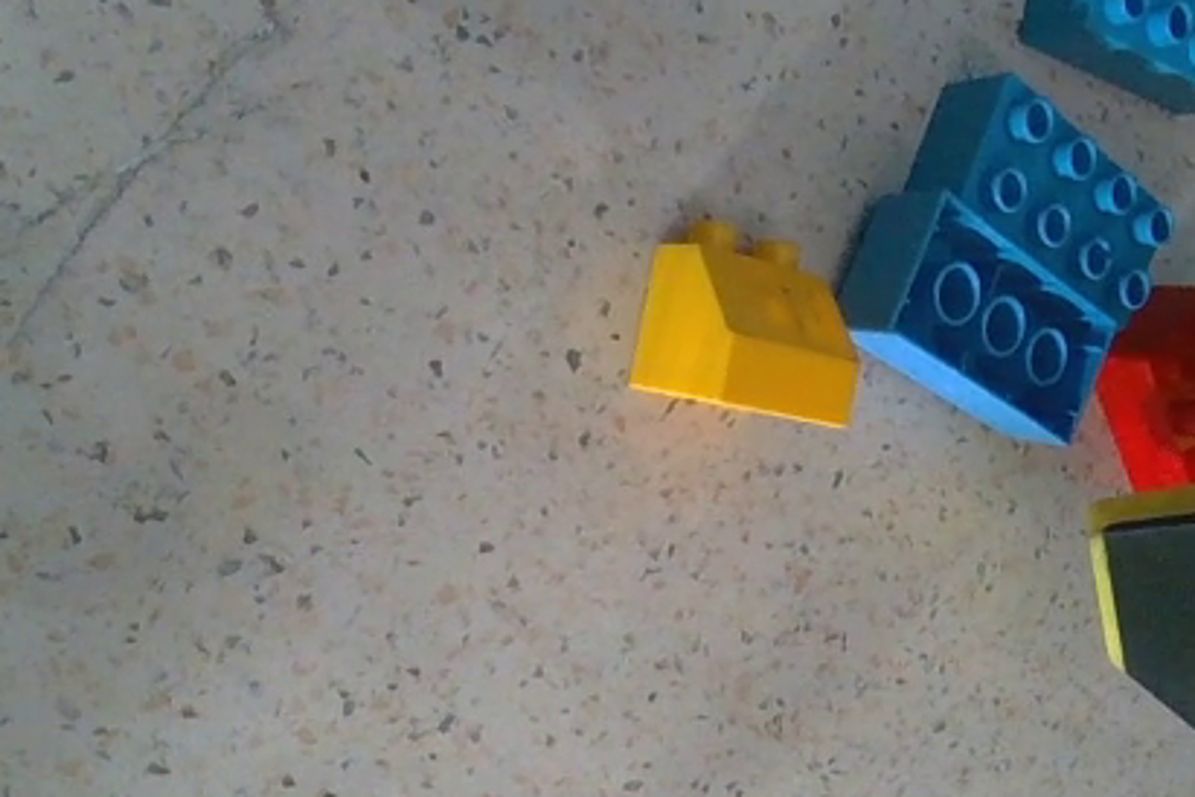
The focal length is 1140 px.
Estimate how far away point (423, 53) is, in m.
0.194
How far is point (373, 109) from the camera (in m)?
0.192
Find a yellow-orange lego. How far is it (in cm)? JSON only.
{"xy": [742, 333], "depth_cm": 20.0}
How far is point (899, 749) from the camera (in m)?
0.285
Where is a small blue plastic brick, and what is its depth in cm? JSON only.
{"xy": [1144, 4], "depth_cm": 24.6}
